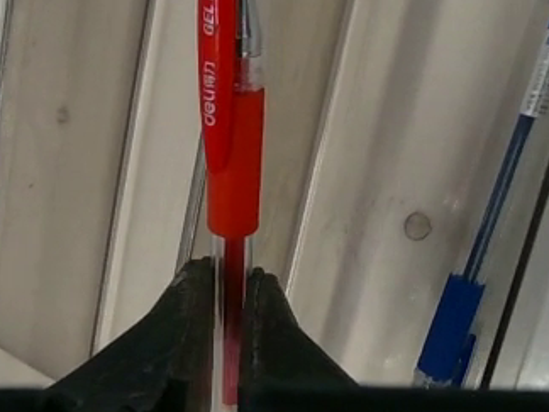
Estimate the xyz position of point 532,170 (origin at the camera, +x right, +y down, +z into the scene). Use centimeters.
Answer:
(6.9, -1.0, 18.0)

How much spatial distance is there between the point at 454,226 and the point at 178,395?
13.1 cm

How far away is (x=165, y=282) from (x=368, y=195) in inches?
3.48

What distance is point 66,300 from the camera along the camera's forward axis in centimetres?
27.6

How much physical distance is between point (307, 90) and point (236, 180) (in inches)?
3.75

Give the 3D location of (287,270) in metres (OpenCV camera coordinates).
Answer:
(0.004, 0.021, 0.220)

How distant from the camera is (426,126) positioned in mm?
196

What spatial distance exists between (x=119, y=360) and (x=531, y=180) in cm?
13.0

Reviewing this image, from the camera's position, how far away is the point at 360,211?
0.681 ft

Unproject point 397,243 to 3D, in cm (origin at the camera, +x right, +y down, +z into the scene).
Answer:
(3.7, 1.1, 20.2)

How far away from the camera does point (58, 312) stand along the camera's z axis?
279 mm

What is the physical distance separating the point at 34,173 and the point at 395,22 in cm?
16.6

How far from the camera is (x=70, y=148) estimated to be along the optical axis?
269mm

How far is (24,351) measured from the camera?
0.293 m

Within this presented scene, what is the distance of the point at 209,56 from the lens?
0.370 feet

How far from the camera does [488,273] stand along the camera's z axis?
187mm

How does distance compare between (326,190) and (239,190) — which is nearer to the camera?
(239,190)

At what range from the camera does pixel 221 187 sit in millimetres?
125

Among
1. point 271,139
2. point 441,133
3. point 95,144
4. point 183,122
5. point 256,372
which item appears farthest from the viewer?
point 95,144

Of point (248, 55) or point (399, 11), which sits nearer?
point (248, 55)

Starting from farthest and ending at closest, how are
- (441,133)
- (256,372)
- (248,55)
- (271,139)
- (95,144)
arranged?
1. (95,144)
2. (271,139)
3. (441,133)
4. (248,55)
5. (256,372)

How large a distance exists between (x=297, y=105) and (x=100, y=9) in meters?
0.096

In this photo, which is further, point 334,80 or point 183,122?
point 183,122
